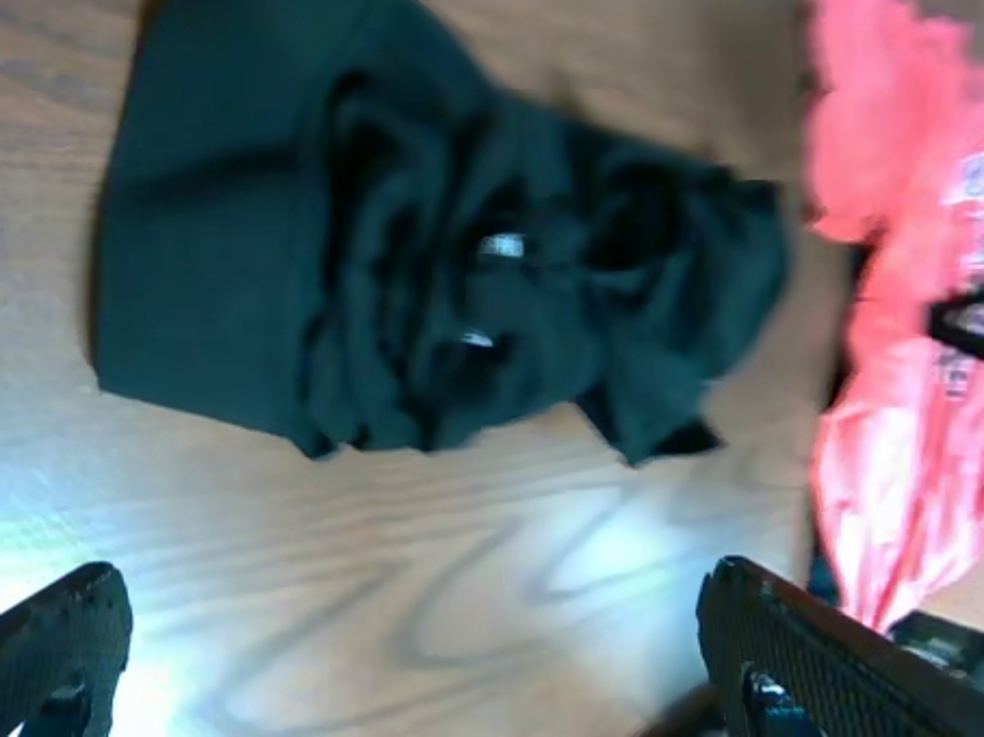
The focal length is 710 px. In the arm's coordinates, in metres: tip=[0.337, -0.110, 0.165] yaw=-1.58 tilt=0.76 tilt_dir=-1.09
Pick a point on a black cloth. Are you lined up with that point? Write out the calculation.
Black cloth: at (408, 261)
Where the gripper would land if it went straight down: (67, 396)
Gap right in the image ≈ 0.103 m
Gap up in the image ≈ 0.044 m
Image right, in the arm's axes = (cos(yaw), sin(yaw)) = (cos(-1.58), sin(-1.58)) = (-0.009, -1.000)
Image up, in the arm's axes = (-sin(yaw), cos(yaw)) = (1.000, -0.009)
Move = gap right × image right + gap up × image up = 0.103 × (-0.009, -1.000) + 0.044 × (1.000, -0.009) = (0.043, -0.103) m
Goal = tip + move = (0.337, -0.110) + (0.043, -0.103) = (0.380, -0.213) m
Distance to move = √(0.043² + (-0.103)²) = 0.112 m
Lined up (within 0.02 m)? 0.112 ≥ 0.02, so no
